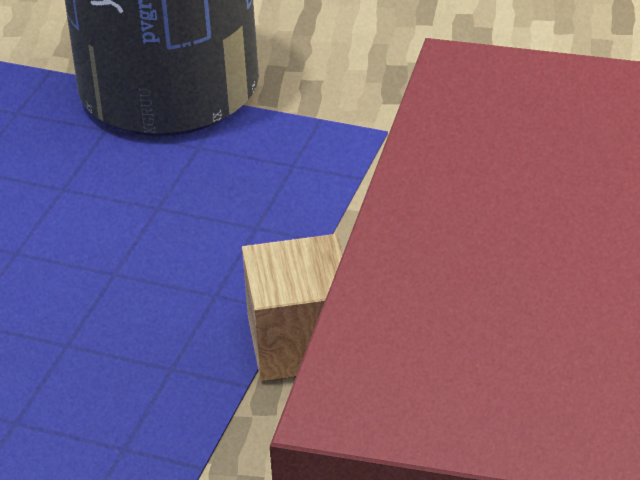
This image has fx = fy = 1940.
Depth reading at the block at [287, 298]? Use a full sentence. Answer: From where the picture was taken, the block at [287, 298] is about 66cm away.
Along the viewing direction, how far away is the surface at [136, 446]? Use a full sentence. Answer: Relative to the camera, the surface at [136, 446] sits at a depth of 65cm.
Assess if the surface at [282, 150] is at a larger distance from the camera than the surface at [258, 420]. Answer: yes
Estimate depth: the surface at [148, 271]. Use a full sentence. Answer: The surface at [148, 271] lies at roughly 72cm from the camera.
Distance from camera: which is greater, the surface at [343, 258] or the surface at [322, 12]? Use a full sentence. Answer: Comparing the surface at [322, 12] and the surface at [343, 258], the more distant object is the surface at [322, 12].
